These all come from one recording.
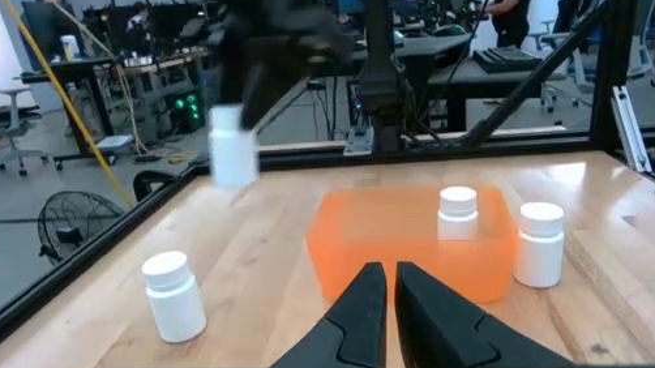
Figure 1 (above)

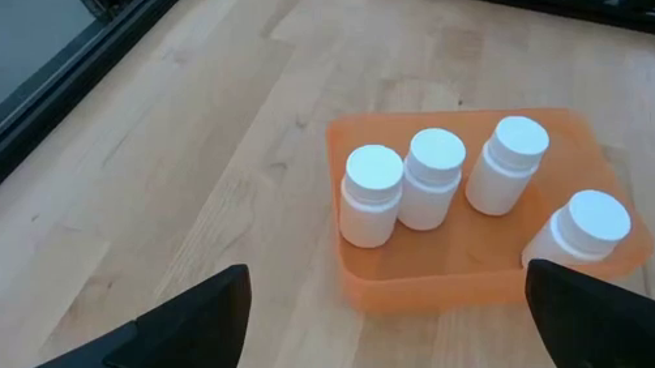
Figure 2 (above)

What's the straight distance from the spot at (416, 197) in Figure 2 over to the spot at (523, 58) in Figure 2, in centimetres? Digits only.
26.1
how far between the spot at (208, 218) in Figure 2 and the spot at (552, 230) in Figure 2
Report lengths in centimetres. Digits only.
23.9
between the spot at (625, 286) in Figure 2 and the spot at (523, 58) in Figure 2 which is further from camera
spot at (523, 58) in Figure 2
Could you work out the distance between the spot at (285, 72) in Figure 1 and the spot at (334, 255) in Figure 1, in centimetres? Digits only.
16.2
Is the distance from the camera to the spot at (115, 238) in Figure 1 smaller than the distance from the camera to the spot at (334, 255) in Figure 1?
No.
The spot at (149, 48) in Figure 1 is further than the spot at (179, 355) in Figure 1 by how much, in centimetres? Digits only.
376.1
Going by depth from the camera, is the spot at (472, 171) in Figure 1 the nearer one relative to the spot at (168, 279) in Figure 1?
No.
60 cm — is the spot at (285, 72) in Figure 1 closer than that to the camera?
Yes.
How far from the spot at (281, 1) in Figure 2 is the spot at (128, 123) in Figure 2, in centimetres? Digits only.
23.1
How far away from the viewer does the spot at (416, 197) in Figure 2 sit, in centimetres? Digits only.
28.1
